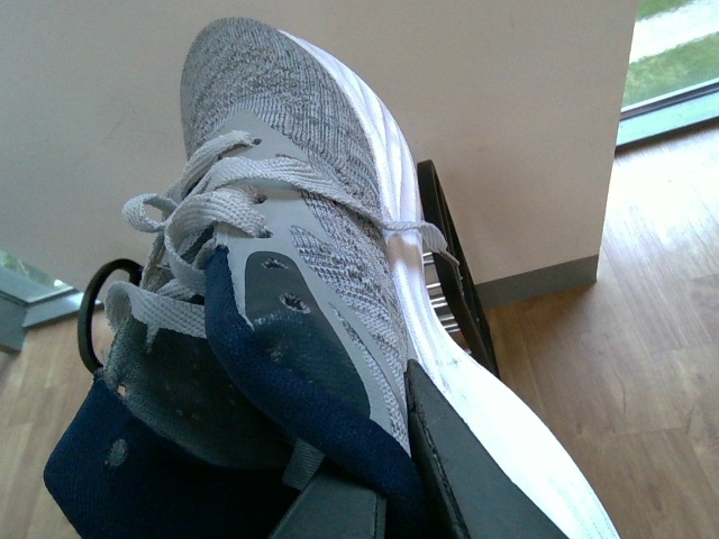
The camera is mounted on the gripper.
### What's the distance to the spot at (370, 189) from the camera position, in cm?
14.0 cm

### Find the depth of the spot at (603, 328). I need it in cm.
89.1 cm

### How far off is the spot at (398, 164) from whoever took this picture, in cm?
16.9 cm

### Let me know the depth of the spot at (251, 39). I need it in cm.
17.1 cm

